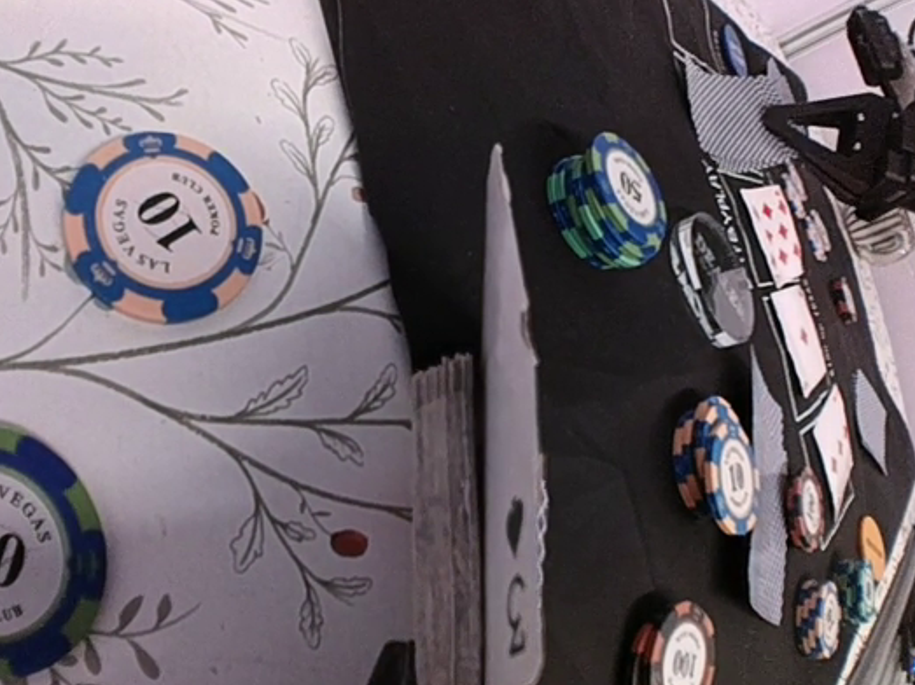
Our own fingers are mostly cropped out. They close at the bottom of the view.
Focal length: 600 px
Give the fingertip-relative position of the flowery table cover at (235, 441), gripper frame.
Your fingertips get to the flowery table cover at (235, 441) if you move the hand 3.9 cm to the left, 3.0 cm up and 2.4 cm forward.
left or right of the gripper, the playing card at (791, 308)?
With the gripper as reference, the playing card at (791, 308) sits to the right.
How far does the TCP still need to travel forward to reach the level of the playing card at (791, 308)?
The playing card at (791, 308) lies ahead of the gripper tips, along the gripper axis, by 23.7 cm.
